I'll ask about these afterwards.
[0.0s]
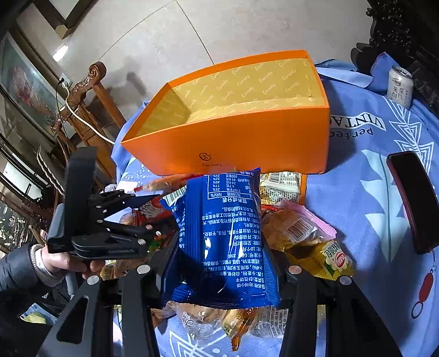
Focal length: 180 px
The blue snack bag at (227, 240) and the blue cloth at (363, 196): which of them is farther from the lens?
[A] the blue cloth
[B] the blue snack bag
A
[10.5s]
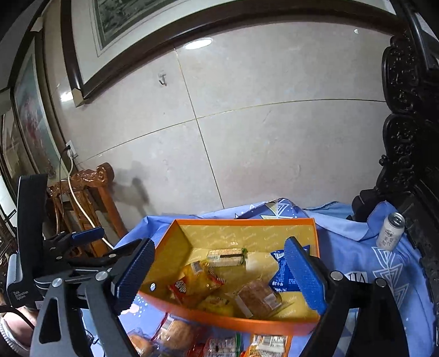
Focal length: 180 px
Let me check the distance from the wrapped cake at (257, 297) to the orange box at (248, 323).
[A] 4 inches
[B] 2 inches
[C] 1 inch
A
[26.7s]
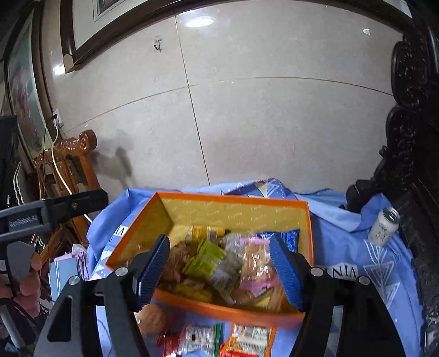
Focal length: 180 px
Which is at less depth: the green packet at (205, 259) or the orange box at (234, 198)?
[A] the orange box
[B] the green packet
B
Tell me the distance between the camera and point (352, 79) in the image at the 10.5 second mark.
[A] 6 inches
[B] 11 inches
B
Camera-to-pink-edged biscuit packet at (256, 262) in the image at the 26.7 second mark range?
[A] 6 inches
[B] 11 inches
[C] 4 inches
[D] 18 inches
B
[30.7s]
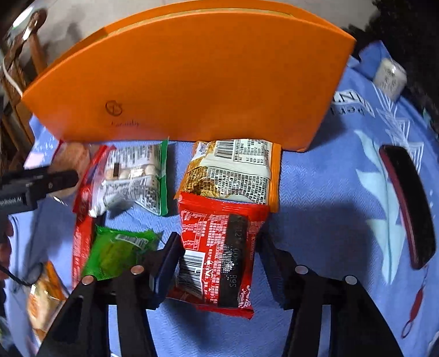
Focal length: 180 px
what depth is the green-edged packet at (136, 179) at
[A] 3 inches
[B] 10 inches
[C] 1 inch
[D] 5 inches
D
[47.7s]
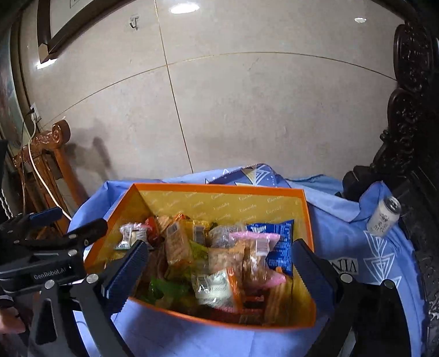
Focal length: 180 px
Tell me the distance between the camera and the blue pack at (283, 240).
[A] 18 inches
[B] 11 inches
B
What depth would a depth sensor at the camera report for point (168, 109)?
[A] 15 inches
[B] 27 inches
A
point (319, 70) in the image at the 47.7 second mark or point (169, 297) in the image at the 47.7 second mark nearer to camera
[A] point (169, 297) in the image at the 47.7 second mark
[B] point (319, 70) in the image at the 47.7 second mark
A
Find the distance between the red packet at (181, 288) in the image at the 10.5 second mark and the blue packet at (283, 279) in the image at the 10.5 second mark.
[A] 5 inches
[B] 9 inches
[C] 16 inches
B
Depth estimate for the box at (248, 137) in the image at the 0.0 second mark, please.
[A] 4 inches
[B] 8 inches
B
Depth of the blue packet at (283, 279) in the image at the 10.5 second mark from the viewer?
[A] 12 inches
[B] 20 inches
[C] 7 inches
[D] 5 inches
A
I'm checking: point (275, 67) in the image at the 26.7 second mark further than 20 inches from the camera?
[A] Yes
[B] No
B
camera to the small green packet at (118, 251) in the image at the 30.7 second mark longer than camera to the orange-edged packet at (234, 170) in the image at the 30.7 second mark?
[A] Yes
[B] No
B
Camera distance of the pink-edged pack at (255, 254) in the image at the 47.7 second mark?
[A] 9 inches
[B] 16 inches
A
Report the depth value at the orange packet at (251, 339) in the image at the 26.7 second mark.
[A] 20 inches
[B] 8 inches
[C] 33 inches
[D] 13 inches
B
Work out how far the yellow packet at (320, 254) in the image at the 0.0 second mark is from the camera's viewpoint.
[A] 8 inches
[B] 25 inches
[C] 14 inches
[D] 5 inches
D
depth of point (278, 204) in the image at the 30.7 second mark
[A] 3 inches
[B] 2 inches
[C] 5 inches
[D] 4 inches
C
